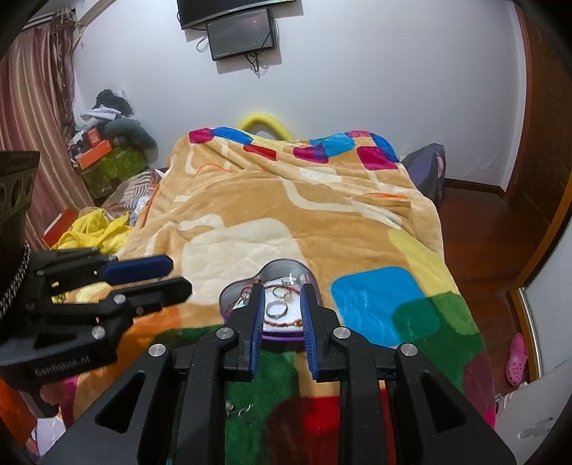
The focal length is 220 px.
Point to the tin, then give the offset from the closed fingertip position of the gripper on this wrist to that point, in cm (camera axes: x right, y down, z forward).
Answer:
(286, 267), offset (0.7, -0.3, 11.1)

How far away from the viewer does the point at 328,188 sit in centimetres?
40.4

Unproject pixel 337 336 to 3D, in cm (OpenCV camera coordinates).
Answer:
(2.2, 3.8, 7.6)

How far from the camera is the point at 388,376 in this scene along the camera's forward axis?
61 millimetres

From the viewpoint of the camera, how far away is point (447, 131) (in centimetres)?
104.5

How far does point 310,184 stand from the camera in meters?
0.400

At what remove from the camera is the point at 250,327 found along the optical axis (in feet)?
0.271

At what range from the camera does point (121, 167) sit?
4.256 ft

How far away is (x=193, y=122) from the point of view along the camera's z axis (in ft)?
4.418

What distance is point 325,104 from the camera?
115.5 cm

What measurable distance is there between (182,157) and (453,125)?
5.314 ft

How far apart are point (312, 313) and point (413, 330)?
0.158 meters

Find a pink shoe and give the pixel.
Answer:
[516,357]

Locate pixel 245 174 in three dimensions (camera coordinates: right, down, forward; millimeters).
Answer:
(-65, -120, 411)

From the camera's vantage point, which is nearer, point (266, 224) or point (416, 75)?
point (266, 224)

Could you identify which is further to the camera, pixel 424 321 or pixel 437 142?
pixel 437 142

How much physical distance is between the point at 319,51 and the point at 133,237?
1.303 meters

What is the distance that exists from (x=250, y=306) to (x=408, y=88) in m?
1.495
